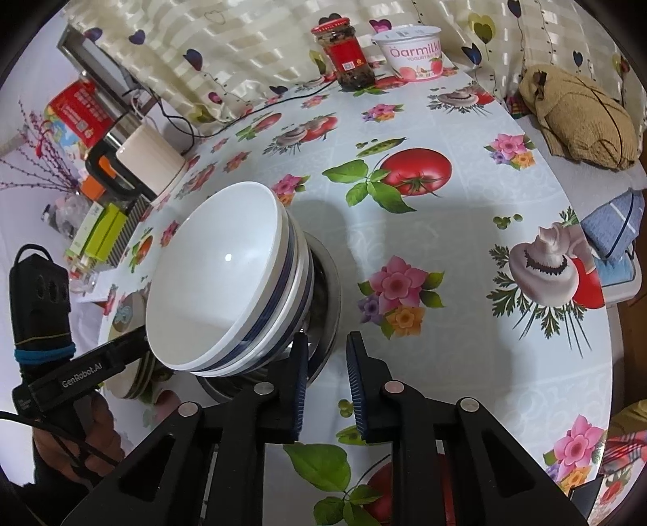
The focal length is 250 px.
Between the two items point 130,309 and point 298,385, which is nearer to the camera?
point 298,385

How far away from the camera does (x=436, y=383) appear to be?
0.404 feet

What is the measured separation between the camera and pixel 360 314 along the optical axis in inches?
6.45

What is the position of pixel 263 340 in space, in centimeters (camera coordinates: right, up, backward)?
(-2.5, -2.8, -10.2)

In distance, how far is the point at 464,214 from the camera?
0.527 feet

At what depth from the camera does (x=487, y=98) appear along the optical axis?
0.195m

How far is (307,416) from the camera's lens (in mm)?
146

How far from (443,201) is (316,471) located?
8.49 inches

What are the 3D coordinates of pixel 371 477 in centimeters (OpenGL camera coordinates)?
(2.9, -12.1, -11.0)

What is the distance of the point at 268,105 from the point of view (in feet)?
1.557

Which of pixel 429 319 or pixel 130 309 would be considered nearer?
pixel 429 319

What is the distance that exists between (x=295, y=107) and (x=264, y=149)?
0.141m

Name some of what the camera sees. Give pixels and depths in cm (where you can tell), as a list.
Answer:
- jar [344, 57]
- metal bowl [328, 300]: 14.4 cm
- brown cloth bag [578, 117]
- white kettle [148, 162]: 41.6 cm
- tub [413, 51]
- flowery bench [465, 227]: 15.6 cm

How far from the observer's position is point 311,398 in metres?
0.151

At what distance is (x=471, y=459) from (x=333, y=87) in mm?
530

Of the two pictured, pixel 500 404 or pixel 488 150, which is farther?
pixel 488 150

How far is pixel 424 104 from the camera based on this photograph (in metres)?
0.243
